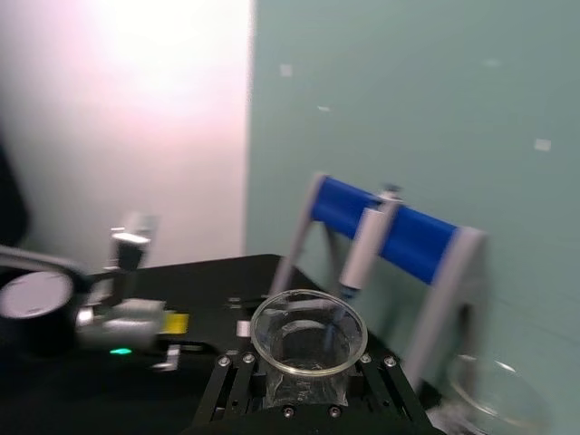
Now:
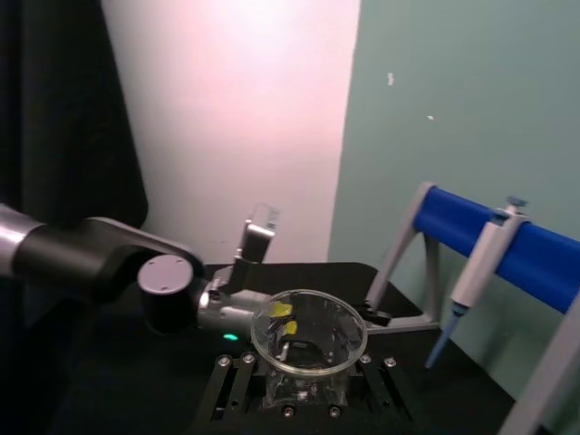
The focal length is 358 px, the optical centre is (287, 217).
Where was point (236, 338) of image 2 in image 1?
[127, 351]
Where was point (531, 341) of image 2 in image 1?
[417, 312]
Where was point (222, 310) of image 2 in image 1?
[106, 324]
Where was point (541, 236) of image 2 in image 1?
[413, 218]
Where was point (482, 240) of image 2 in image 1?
[362, 225]
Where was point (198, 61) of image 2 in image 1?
[81, 50]
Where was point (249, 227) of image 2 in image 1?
[117, 236]
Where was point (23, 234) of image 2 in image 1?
out of view
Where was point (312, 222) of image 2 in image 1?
[223, 217]
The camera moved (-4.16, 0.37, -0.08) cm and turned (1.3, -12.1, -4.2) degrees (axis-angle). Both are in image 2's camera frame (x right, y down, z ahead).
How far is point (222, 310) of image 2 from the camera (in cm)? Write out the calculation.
Match in image 1: (106, 324)
Lens distortion: small
With the camera's turn undone = (106, 324) rotated by (-1.3, 12.1, 4.2) degrees = (185, 314)
Disparity in x = 185 − 222 = -37 px
Pixels from centre = 185 − 287 = -102 px
Depth = (focal length × move right − pixels from centre × move ahead) / disparity = (358 × (-4.16) − (-102) × (-0.08)) / (-37) = (-1489.28 − 8.16) / (-37) = -1497.44 / (-37) = 40.5 cm
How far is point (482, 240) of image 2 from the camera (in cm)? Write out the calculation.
Match in image 1: (362, 225)
Lens distortion: small
With the camera's turn undone = (362, 225) rotated by (-1.3, 12.1, 4.2) degrees = (445, 243)
Disparity in x = 445 − 482 = -37 px
Pixels from centre = 445 − 287 = 158 px
Depth = (focal length × move right − pixels from centre × move ahead) / disparity = (358 × (-4.16) − 158 × (-0.08)) / (-37) = (-1489.28 − (-12.64)) / (-37) = -1476.64 / (-37) = 39.9 cm
